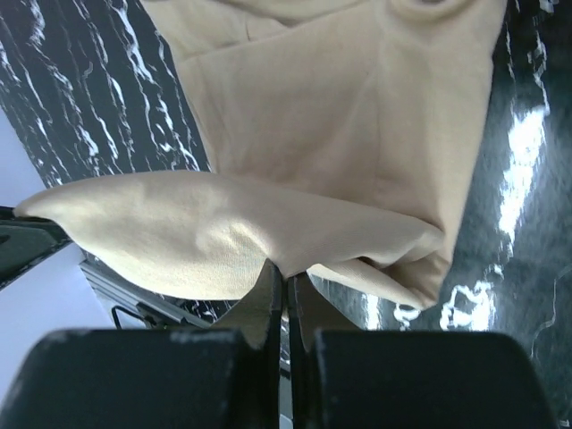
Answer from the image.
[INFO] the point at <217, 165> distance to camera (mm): 319
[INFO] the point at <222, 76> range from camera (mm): 272
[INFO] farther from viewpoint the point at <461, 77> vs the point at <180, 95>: point at <180, 95>
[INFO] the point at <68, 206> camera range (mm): 198
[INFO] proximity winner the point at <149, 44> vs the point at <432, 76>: point at <432, 76>
